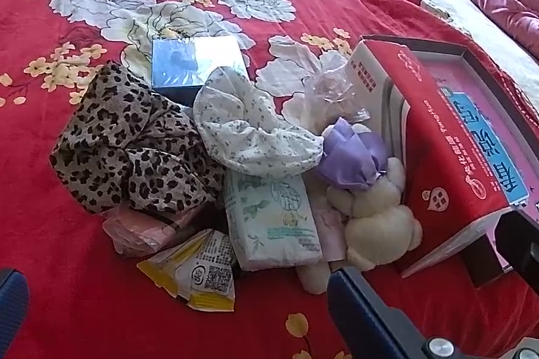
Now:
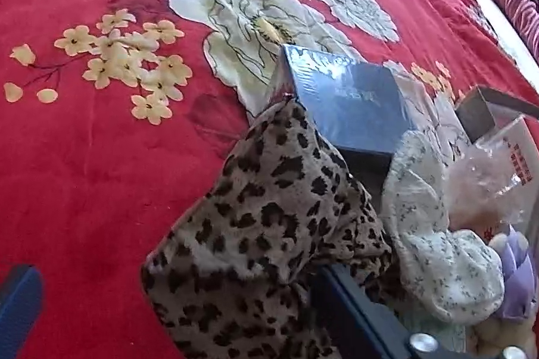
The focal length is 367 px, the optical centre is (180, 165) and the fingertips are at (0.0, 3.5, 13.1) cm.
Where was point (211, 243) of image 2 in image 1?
[76, 133]
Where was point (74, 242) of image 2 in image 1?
[35, 172]
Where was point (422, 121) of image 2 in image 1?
[302, 73]
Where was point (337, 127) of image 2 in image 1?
[177, 79]
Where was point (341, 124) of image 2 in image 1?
[180, 77]
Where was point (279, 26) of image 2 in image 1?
[180, 31]
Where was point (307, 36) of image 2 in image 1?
[203, 33]
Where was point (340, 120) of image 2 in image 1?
[179, 75]
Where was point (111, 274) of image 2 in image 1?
[55, 186]
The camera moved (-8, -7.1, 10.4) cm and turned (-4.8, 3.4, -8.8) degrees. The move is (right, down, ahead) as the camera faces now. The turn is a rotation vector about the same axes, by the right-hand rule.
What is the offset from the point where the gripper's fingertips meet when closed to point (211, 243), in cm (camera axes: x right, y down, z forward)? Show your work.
In image 1: (76, 133)
Lens distortion: small
Corrected for the turn = (76, 133) rotated by (4.8, -3.4, 8.8) degrees = (59, 83)
Parallax in y = 83 − 243 = -160 px
Pixels from centre = 83 − 165 = -82 px
Depth = (focal length × move down − pixels from centre × move ahead) / parallax = (367 × (-7.1) − (-82) × 10.4) / (-160) = (-2605.7 − (-852.8)) / (-160) = -1752.9 / (-160) = 11.0 cm
Right of the camera = (x − centre x) × depth / focal length = (211 − 180) × 11.0 / 367 = 0.9 cm
Down from the camera = (y − centre y) × depth / focal length = (243 − 165) × 11.0 / 367 = 2.3 cm
Offset = (right, down, depth) − fingertips = (0.9, 2.3, 11.0) − (0.0, 3.5, 13.1) = (0.9, -1.2, -2.1) cm
Would the fingertips close on that exact spot? maybe
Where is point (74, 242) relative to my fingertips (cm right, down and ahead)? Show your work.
In image 1: (35, 172)
Lens distortion: small
Corrected for the turn = (35, 172) rotated by (4.8, -3.4, 8.8) degrees = (12, 116)
Parallax in y = 116 − 242 = -126 px
Pixels from centre = 116 − 165 = -49 px
Depth = (focal length × move down − pixels from centre × move ahead) / parallax = (367 × (-7.1) − (-49) × 10.4) / (-126) = (-2605.7 − (-509.6)) / (-126) = -2096.1 / (-126) = 16.6 cm
Right of the camera ≈ -5.0 cm
Down from the camera ≈ 3.7 cm
Offset = (right, down, depth) − fingertips = (-5.0, 3.7, 16.6) − (0.0, 3.5, 13.1) = (-5.0, 0.2, 3.5) cm
Would the fingertips close on that exact spot? no
